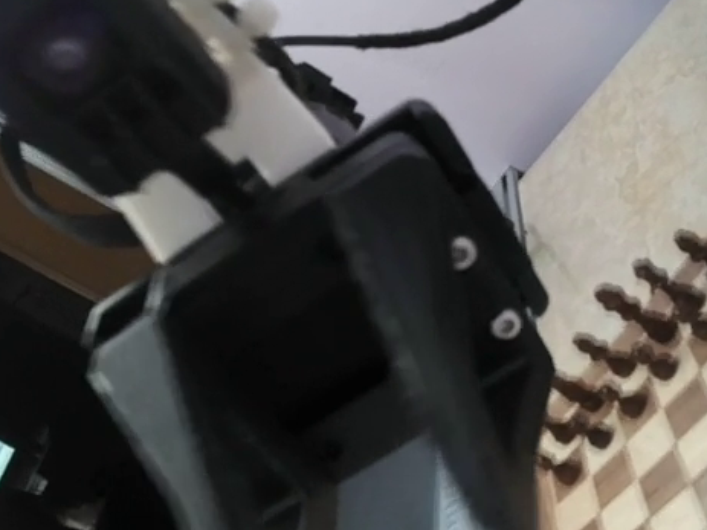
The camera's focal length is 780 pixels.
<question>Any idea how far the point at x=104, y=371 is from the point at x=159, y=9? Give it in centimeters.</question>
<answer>7.6 centimeters</answer>
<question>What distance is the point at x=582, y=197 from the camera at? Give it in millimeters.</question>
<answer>694 millimeters</answer>
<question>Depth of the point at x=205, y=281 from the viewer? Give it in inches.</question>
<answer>6.5 inches</answer>
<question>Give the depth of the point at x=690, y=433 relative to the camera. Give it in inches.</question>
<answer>15.0 inches</answer>
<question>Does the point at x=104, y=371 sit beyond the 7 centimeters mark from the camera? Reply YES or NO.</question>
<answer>YES</answer>
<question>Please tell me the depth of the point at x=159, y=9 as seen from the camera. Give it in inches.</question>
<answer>5.2 inches</answer>
